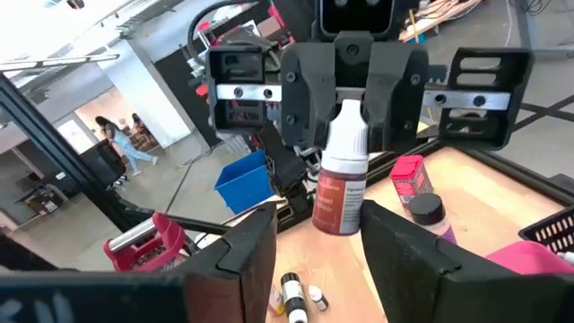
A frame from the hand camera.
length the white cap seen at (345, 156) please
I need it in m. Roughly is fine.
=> 0.03 m.
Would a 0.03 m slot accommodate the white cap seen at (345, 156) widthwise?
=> Yes.
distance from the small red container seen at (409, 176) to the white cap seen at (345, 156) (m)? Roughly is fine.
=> 0.45 m.
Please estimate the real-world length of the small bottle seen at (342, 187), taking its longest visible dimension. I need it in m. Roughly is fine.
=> 0.05 m.
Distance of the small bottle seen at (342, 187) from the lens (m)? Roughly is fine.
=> 0.10 m.
